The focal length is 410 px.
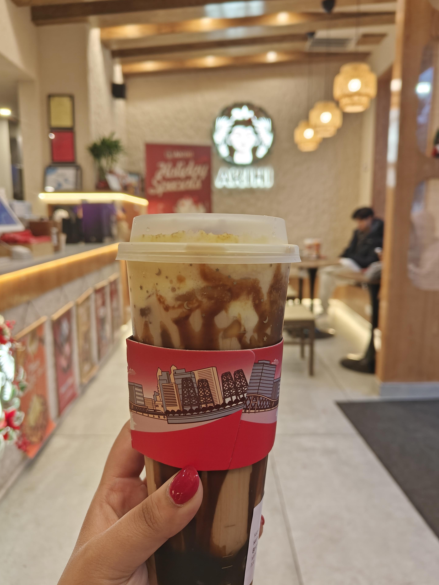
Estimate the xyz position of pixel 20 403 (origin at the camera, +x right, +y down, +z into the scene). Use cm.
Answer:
(-99, 55, 203)

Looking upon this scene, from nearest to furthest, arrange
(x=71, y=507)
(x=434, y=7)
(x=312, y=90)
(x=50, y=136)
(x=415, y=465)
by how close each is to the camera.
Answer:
1. (x=71, y=507)
2. (x=415, y=465)
3. (x=434, y=7)
4. (x=50, y=136)
5. (x=312, y=90)

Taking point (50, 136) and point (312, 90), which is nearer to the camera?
point (50, 136)

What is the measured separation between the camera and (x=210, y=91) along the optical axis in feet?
23.7

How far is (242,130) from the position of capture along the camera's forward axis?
7.18 metres

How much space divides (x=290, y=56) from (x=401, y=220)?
5.03m

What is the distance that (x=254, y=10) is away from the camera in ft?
16.0

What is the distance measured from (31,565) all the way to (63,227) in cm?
356

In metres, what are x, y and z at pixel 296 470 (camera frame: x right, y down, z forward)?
(0.43, 0.99, 2.28)

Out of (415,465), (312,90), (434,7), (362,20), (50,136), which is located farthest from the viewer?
(312,90)

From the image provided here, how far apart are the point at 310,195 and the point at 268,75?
86.9 inches

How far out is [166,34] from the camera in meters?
5.57

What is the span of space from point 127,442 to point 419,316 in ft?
9.90

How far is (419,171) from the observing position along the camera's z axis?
304cm

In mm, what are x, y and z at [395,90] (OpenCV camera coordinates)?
(1314, -1505, 3027)

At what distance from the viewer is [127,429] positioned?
0.75 meters

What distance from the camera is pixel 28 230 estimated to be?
108 inches

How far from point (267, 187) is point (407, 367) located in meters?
4.87

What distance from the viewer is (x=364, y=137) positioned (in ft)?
23.7

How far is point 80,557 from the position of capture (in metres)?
0.61

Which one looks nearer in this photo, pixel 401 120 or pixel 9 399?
pixel 9 399

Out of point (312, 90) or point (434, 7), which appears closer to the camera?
point (434, 7)

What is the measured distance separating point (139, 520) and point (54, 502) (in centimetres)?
138
